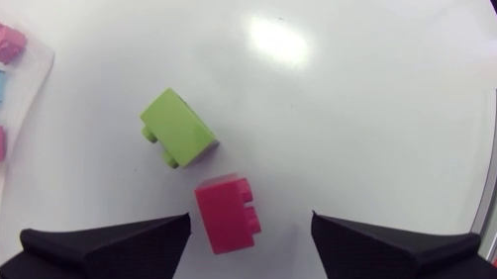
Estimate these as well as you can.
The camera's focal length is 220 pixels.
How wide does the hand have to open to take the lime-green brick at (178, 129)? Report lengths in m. ~0.020 metres
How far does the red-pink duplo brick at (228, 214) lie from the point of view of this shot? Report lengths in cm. ~9.5 centimetres
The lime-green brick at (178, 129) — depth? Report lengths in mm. ~91 millimetres
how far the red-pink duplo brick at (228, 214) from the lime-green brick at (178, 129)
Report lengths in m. ~0.042 metres
